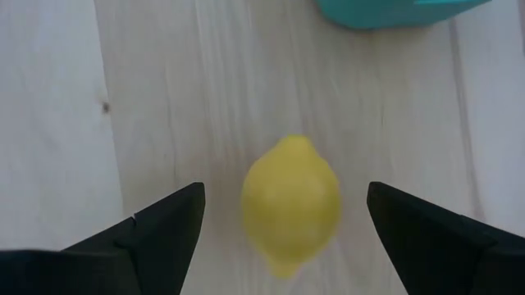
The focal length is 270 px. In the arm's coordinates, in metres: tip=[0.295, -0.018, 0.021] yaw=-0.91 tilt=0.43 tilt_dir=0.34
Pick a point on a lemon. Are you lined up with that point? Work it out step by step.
Lemon: at (290, 203)
Spot straight below the gripper: (289, 196)
Gap right in the picture ≈ -0.001 m
Gap up in the picture ≈ -0.002 m
Picture right, in the arm's axes = (cos(yaw), sin(yaw)) = (cos(-0.91), sin(-0.91)) = (0.614, -0.790)
Picture up, in the arm's axes = (-sin(yaw), cos(yaw)) = (0.790, 0.614)
Move = gap right × picture right + gap up × picture up = -0.001 × (0.614, -0.790) + (-0.002) × (0.790, 0.614) = (-0.002, 0.000) m
Target = tip + move = (0.295, -0.018) + (-0.002, 0.000) = (0.293, -0.018) m
Length of the move = √((-0.002)² + 0.000²) = 0.002 m
Lined up (within 0.02 m)? 0.002 < 0.02, so yes
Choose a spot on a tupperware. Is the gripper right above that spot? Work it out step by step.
Tupperware: at (394, 12)
Spot straight below the gripper: (289, 196)
Gap right in the picture ≈ 0.047 m
Gap up in the picture ≈ 0.080 m
Picture right, in the arm's axes = (cos(yaw), sin(yaw)) = (cos(-0.91), sin(-0.91)) = (0.614, -0.790)
Picture up, in the arm's axes = (-sin(yaw), cos(yaw)) = (0.790, 0.614)
Move = gap right × picture right + gap up × picture up = 0.047 × (0.614, -0.790) + 0.080 × (0.790, 0.614) = (0.092, 0.012) m
Target = tip + move = (0.295, -0.018) + (0.092, 0.012) = (0.387, -0.006) m
Length of the move = √(0.092² + 0.012²) = 0.093 m
Lined up (within 0.02 m)? 0.093 ≥ 0.02, so no
